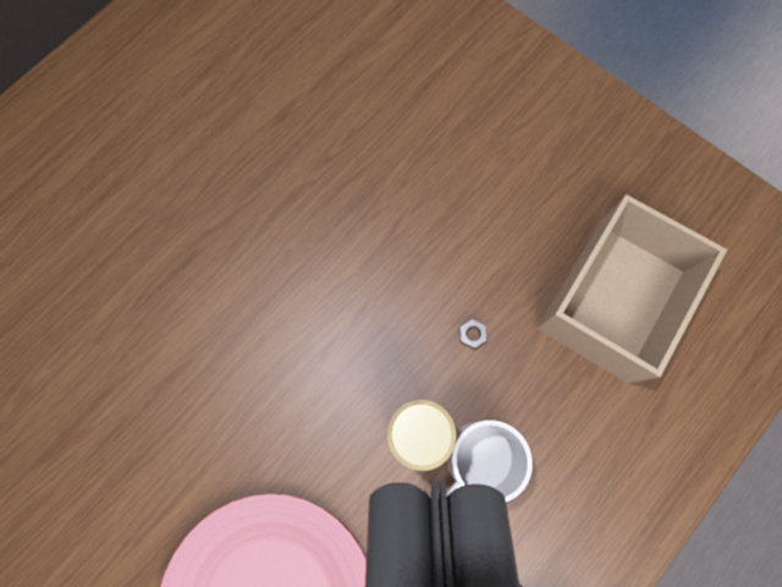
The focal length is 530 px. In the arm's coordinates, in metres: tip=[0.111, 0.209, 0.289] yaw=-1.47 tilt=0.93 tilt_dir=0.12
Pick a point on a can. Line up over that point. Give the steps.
Can: at (422, 434)
Spot straight below the gripper: (414, 450)
Gap right in the picture: about 0.006 m
Gap up in the picture: about 0.012 m
Picture right, in the arm's axes = (cos(yaw), sin(yaw)) = (cos(-1.47), sin(-1.47)) = (0.101, -0.995)
Picture up, in the arm's axes = (-sin(yaw), cos(yaw)) = (0.995, 0.101)
Move = gap right * picture right + gap up * picture up = 0.006 * (0.101, -0.995) + 0.012 * (0.995, 0.101) = (0.013, -0.005) m
New position = tip + move = (0.111, 0.209) + (0.013, -0.005) = (0.124, 0.204) m
Distance to move = sqrt(0.013^2 + (-0.005)^2) = 0.014 m
Lined up already (within 0.02 m)? 0.014 < 0.02, so yes
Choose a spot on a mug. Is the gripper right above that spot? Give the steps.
Mug: at (490, 457)
Spot straight below the gripper: (414, 450)
Gap right in the picture: about 0.078 m
Gap up in the picture: about -0.011 m
Picture right, in the arm's axes = (cos(yaw), sin(yaw)) = (cos(-1.47), sin(-1.47)) = (0.101, -0.995)
Picture up, in the arm's axes = (-sin(yaw), cos(yaw)) = (0.995, 0.101)
Move = gap right * picture right + gap up * picture up = 0.078 * (0.101, -0.995) + (-0.011) * (0.995, 0.101) = (-0.003, -0.079) m
New position = tip + move = (0.111, 0.209) + (-0.003, -0.079) = (0.108, 0.130) m
Distance to move = sqrt((-0.003)^2 + (-0.079)^2) = 0.079 m
Lined up (within 0.02 m)? 0.079 >= 0.02, so no
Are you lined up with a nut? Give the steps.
Nut: at (478, 328)
Spot straight below the gripper: (414, 450)
Gap right in the picture: about 0.068 m
Gap up in the picture: about 0.119 m
Picture right, in the arm's axes = (cos(yaw), sin(yaw)) = (cos(-1.47), sin(-1.47)) = (0.101, -0.995)
Picture up, in the arm's axes = (-sin(yaw), cos(yaw)) = (0.995, 0.101)
Move = gap right * picture right + gap up * picture up = 0.068 * (0.101, -0.995) + 0.119 * (0.995, 0.101) = (0.125, -0.056) m
New position = tip + move = (0.111, 0.209) + (0.125, -0.056) = (0.236, 0.153) m
Distance to move = sqrt(0.125^2 + (-0.056)^2) = 0.137 m
Lined up (within 0.02 m)? 0.137 >= 0.02, so no
